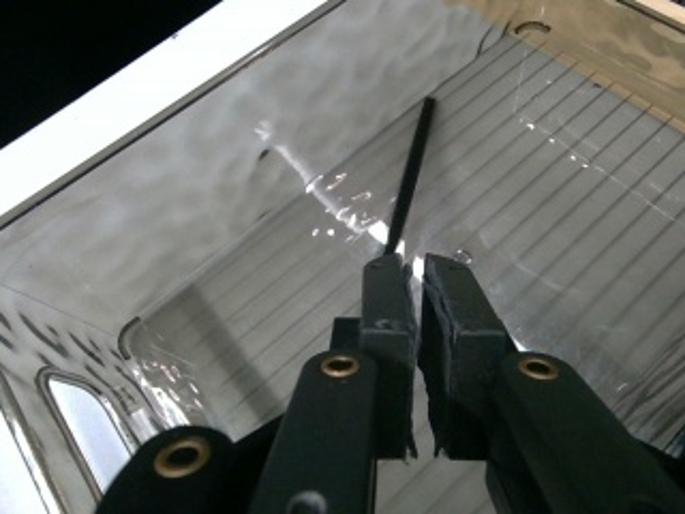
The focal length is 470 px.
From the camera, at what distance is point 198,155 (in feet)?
0.543

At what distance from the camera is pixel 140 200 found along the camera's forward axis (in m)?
0.162

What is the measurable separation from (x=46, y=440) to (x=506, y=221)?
6.71 inches

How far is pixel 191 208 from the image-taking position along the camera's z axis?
180 mm

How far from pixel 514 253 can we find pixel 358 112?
9.0 cm

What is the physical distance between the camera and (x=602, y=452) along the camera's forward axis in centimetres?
5.1

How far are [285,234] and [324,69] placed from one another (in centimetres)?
7.1

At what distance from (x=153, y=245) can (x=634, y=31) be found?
0.225 metres

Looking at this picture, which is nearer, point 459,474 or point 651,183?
point 459,474

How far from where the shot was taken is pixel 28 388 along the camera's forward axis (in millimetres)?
123

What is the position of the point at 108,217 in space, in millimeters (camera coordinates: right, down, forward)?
(-78, -13, 159)

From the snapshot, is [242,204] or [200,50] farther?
[200,50]

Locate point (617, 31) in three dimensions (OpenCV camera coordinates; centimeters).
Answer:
(12.6, -10.4, 20.6)

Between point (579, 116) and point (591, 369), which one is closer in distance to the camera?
point (591, 369)

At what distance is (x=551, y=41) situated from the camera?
0.229 meters

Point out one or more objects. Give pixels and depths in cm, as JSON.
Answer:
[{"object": "black chopstick", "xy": [409, 176], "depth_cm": 20.8}]

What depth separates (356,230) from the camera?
20.2 cm

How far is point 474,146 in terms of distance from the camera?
0.210 metres
